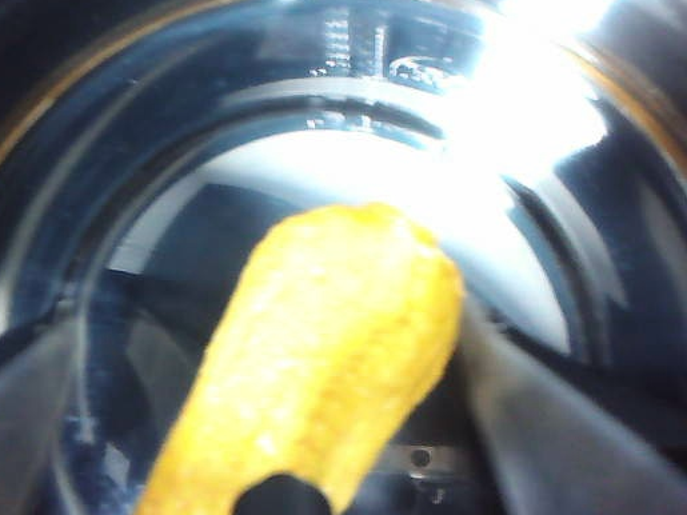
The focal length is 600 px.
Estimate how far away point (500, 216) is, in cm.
14.5
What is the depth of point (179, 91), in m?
0.14
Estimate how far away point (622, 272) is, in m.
0.13
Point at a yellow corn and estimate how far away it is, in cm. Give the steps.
Position in the image: (328, 327)
Endpoints: (211, 341), (397, 430)
Span in pixels = sqrt((397 - 211)^2 + (430 - 341)^2) = 206 px
Physical span: about 3.7 cm
Depth = focal length * physical span / span in pixels = 600 * 3.7 / 206 = 10.8 cm
